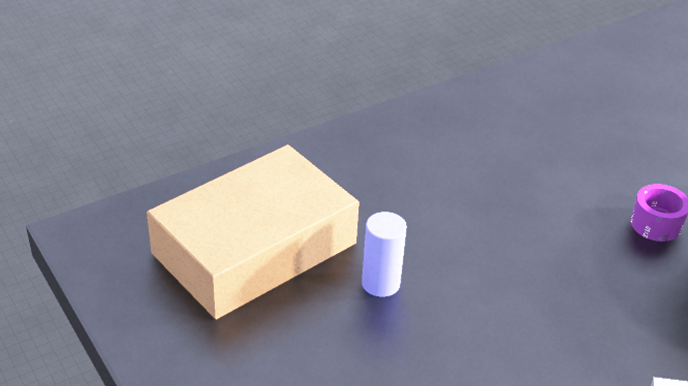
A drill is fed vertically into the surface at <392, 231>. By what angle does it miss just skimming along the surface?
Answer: Around 89 deg
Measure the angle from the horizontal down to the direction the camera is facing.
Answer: Around 41 deg
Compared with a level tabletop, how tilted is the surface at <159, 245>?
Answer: Around 90 deg
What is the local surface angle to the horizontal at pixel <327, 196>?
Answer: Around 0 deg
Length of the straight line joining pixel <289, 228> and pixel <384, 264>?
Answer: Around 58 millimeters
